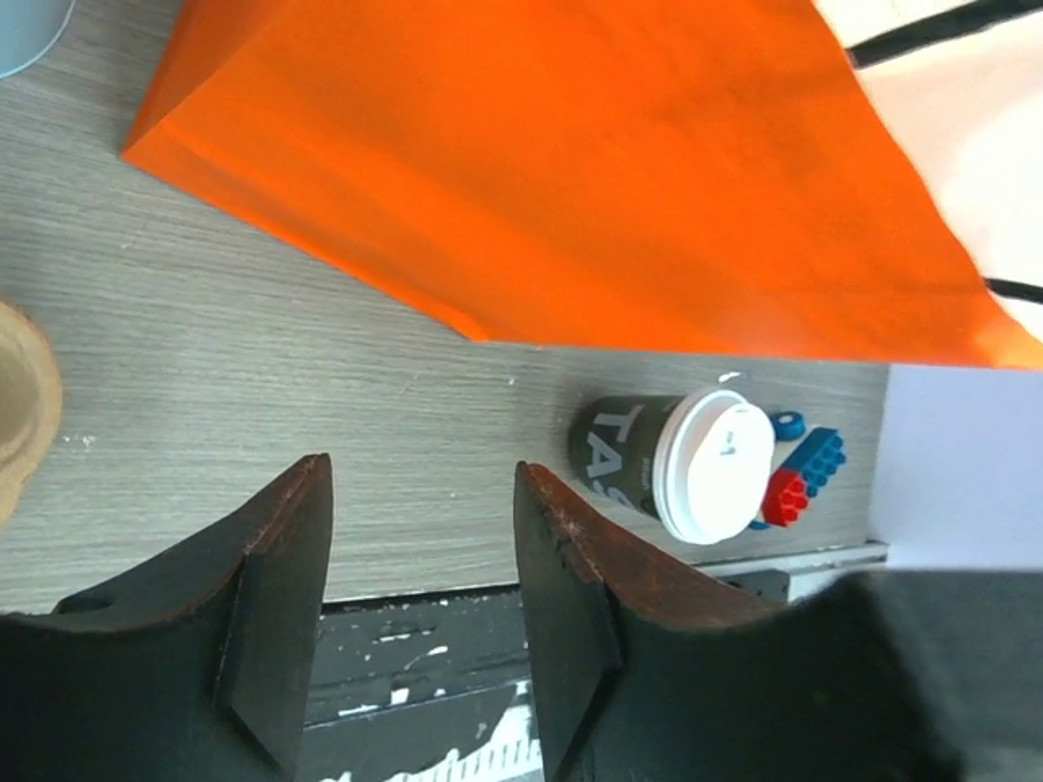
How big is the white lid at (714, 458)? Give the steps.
Real span ≈ 8.7 cm
Opposite edges: (701, 543), (725, 390)
Span in the image = sqrt((725 - 701)^2 + (543 - 390)^2) = 155 px
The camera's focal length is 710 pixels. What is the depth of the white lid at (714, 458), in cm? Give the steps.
Distance = focal length * real span / span in the image = 710 * 8.7 / 155 = 39.9 cm
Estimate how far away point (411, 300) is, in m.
0.374
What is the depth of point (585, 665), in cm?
8.2
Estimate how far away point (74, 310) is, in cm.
29.5
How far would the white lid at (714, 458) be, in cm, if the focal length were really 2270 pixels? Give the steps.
Distance = focal length * real span / span in the image = 2270 * 8.7 / 155 = 127.4 cm
